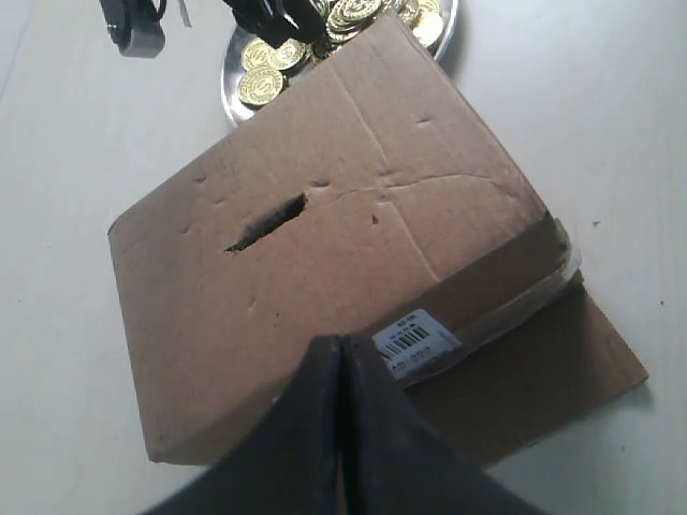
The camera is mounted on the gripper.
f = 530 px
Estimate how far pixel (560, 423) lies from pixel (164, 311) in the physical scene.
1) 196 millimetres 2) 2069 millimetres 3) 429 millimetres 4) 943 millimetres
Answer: 1
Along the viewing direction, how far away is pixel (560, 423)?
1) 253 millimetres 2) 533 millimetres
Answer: 1
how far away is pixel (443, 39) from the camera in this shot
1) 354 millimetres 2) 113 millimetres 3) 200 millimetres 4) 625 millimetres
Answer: 1
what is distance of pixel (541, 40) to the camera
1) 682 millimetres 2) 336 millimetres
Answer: 2
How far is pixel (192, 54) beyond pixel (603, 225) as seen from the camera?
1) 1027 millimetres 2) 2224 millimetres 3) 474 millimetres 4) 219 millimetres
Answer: 4
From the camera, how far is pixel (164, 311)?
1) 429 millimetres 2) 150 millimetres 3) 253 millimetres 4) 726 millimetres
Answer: 3
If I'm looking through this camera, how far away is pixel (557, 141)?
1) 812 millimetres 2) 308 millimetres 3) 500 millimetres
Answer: 2
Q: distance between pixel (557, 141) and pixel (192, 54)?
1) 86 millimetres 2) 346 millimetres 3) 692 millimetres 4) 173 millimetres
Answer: 2
